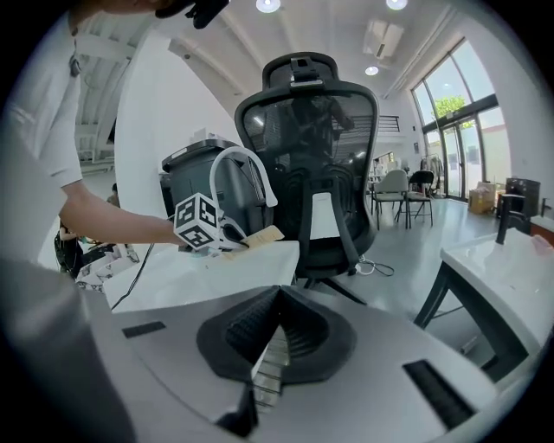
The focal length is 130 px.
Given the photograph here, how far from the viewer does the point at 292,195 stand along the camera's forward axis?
1.661ft

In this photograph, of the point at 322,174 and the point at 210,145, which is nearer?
the point at 322,174

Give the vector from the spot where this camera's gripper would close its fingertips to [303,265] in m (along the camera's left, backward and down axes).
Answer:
(-0.099, -0.370, 0.113)

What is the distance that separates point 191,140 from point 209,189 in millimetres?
1881

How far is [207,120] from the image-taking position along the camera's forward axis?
200.4 centimetres

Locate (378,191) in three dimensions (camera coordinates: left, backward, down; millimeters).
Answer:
(-1341, -1489, -403)

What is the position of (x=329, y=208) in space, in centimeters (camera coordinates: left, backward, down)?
(-16.8, -42.0, -4.2)

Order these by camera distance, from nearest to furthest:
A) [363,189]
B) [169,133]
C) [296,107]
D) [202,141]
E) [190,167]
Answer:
1. [296,107]
2. [363,189]
3. [202,141]
4. [190,167]
5. [169,133]

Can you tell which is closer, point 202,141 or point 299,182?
point 299,182

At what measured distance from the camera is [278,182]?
493 mm

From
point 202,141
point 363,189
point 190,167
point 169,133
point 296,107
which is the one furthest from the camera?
point 169,133

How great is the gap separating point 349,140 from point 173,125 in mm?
2392

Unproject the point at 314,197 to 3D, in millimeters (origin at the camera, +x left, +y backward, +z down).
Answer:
(-117, -417, -78)

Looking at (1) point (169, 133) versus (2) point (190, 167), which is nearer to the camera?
(2) point (190, 167)

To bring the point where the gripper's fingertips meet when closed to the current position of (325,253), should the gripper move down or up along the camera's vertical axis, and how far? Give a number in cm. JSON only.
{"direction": "down", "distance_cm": 6.4}

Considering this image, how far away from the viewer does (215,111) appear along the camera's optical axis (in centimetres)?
218.3

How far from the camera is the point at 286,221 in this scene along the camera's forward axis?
555 mm

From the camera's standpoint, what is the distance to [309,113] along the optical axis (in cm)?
34.7

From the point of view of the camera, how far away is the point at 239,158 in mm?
744

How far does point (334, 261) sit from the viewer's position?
45.7 centimetres

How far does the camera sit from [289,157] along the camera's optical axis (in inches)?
17.28

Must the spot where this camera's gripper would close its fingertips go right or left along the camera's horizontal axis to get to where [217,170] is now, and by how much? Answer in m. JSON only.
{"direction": "left", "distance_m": 0.341}

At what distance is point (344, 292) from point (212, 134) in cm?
272.8

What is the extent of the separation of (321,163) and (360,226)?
0.293 metres

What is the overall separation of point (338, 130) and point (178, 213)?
510mm

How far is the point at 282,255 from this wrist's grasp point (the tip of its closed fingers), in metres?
0.308

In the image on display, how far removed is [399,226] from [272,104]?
2297 mm
